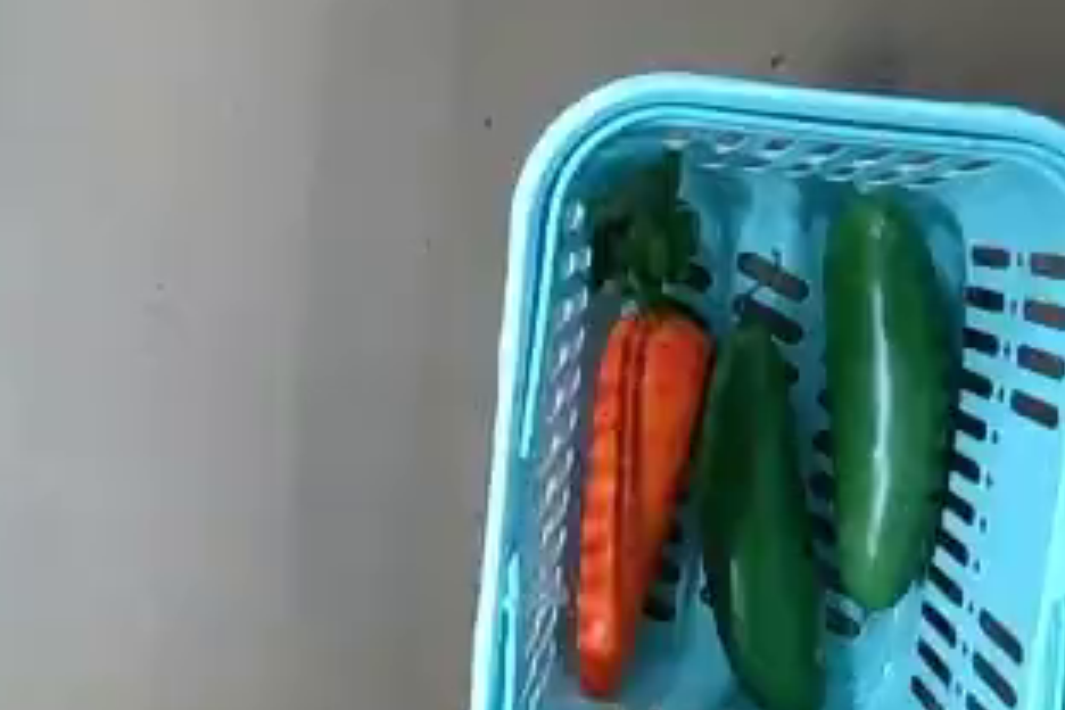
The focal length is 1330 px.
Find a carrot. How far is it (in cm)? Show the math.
Location: (636, 489)
Edge pixels: (590, 426), (693, 430)
Span in the image = √((693 - 590)² + (430 - 426)²) = 103 px
Actual span ≈ 4.1 cm
Distance = focal length × actual span / span in the image = 1330 × 4.1 / 103 = 52.9 cm
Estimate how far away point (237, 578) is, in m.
0.577
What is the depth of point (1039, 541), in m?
0.452
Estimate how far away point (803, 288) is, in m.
0.562
